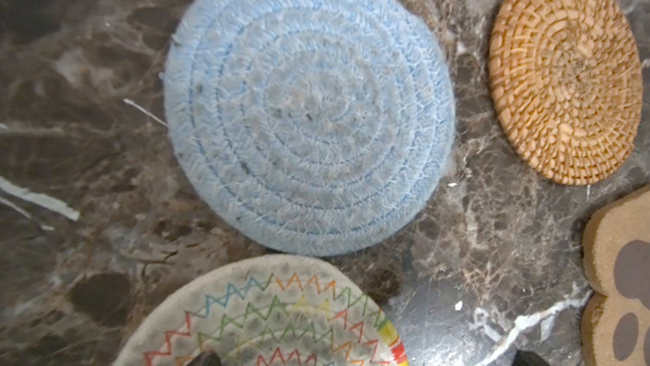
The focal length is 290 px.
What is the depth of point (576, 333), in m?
0.157
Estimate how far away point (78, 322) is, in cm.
9.1
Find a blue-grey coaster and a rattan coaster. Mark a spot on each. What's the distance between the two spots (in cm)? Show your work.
Blue-grey coaster: pixel (312, 116), depth ≈ 10.9 cm
Rattan coaster: pixel (564, 66), depth ≈ 15.1 cm
Difference in the image plane ≈ 12.8 cm
Depth difference = 15.1 - 10.9 = 4.2 cm
Total distance = sqrt(difference in the image plane^2 + depth difference^2) = sqrt(12.8^2 + 4.2^2) = 13.5 cm
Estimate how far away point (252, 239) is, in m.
0.107
